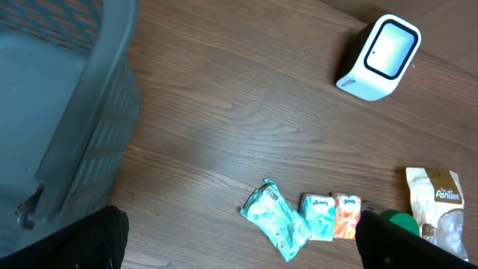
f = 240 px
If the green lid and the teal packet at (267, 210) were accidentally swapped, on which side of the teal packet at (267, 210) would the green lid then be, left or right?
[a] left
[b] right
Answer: [a]
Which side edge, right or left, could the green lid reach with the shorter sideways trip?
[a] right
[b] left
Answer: [a]
